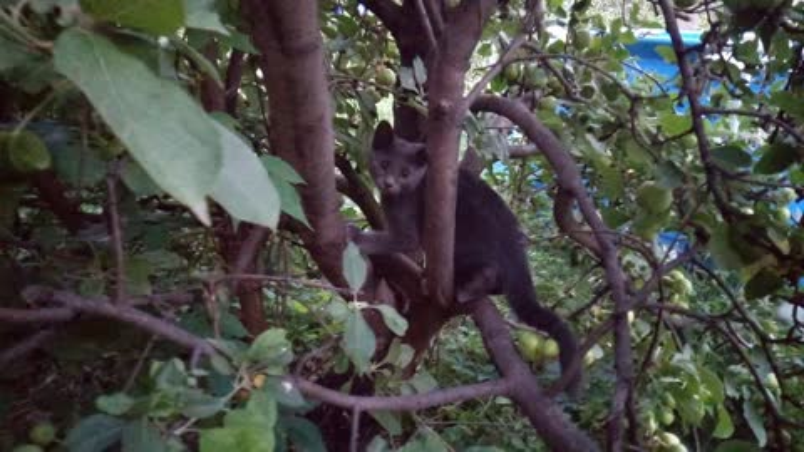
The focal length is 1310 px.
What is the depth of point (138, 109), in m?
0.549
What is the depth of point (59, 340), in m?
0.779
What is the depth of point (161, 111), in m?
0.555
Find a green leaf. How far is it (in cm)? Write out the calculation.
Location: (146, 116)
Opposite edges: (66, 32), (211, 188)
Span in the image = sqrt((211 - 66)^2 + (188 - 32)^2) = 213 px
Actual span ≈ 9.0 cm
Depth = focal length * actual span / span in the image = 1310 * 9.0 / 213 = 55.4 cm
